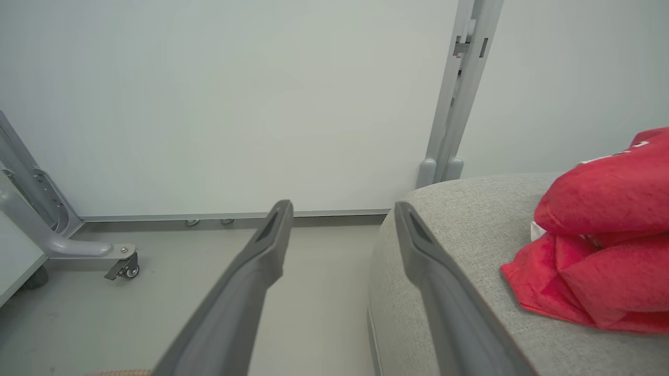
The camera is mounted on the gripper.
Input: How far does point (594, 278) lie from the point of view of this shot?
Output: roughly 0.167 m
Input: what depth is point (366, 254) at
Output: roughly 0.682 m
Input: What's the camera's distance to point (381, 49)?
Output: roughly 0.490 m
